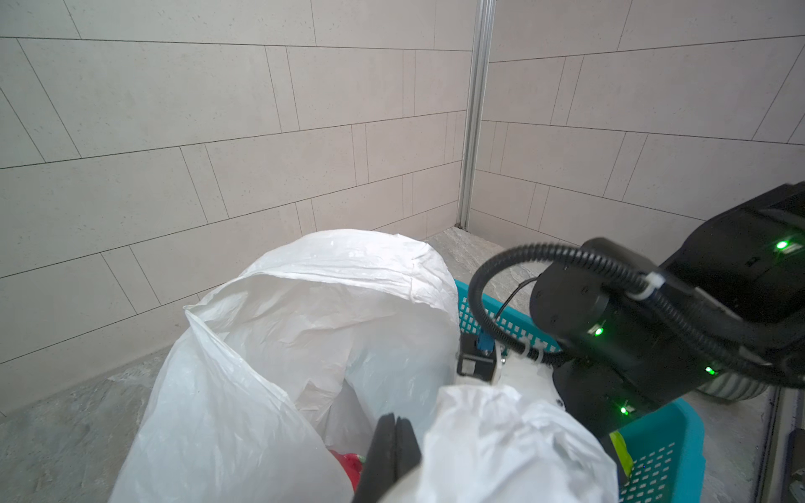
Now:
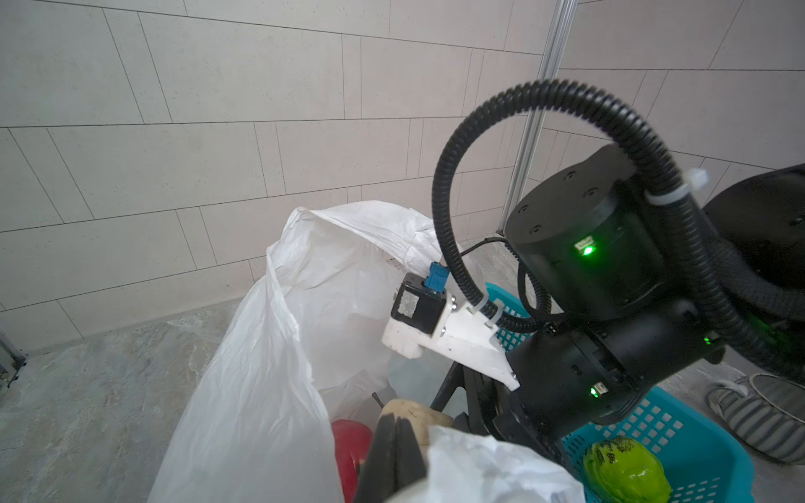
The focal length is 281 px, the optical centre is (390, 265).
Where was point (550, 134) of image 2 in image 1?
[490, 125]
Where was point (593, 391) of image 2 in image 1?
moved
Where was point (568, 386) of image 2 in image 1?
moved
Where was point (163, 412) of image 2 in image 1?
[108, 483]
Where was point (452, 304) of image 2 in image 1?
moved
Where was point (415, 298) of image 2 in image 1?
moved
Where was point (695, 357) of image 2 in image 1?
moved
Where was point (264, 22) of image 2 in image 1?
[175, 39]
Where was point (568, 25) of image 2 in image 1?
[491, 21]
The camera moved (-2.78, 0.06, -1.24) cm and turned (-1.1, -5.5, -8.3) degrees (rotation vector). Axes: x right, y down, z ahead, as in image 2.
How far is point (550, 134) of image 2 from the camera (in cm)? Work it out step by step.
Same point in image 1: (490, 125)
Lens distortion: small, but non-square pixels can throw off triangulation
Depth by eye ≈ 79.3 cm
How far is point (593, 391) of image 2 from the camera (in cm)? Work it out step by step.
Same point in image 1: it moved, so can't triangulate
Depth by eye ≈ 15.6 cm
